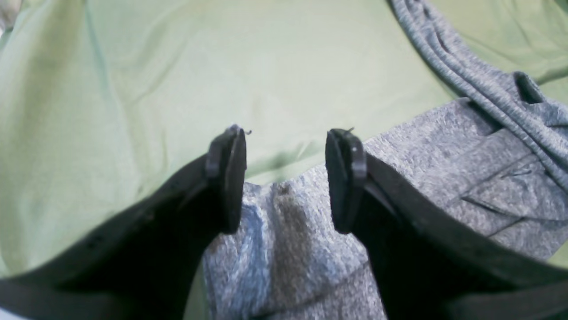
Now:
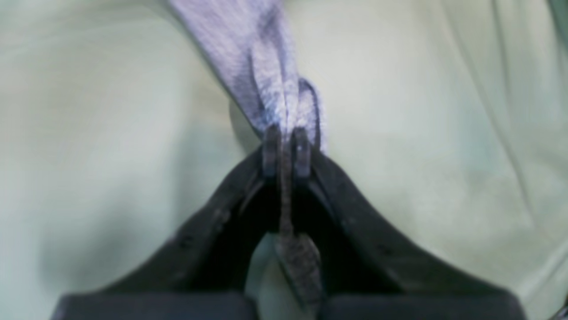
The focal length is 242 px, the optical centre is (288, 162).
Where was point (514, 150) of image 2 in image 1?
[523, 13]
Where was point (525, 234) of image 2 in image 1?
[529, 49]
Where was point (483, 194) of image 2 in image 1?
[502, 29]
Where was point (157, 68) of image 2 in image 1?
out of view
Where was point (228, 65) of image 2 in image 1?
out of view
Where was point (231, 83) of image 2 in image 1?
out of view
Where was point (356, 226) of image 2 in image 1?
on the gripper
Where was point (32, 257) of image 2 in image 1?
[307, 25]
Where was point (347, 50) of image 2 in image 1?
out of view
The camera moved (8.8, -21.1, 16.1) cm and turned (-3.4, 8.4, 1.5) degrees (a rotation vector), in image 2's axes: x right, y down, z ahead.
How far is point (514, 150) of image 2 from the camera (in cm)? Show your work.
In image 1: (523, 13)
Lens distortion: too large to triangulate
Depth by eye: about 17.4 cm
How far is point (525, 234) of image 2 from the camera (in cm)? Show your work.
In image 1: (529, 49)
Lens distortion: small
Corrected for the turn = (529, 49) rotated by (3.4, -8.4, -1.5) degrees = (470, 41)
Shift in y = 41 - 234 = -193 px
Pixels from centre = 41 - 162 = -121 px
Depth = (focal length * move down - pixels from centre * move ahead) / shift = (242 * (-21.1) - (-121) * 16.1) / (-193) = (-5106.2 - (-1948.1)) / (-193) = -3158.1 / (-193) = 16.4 cm
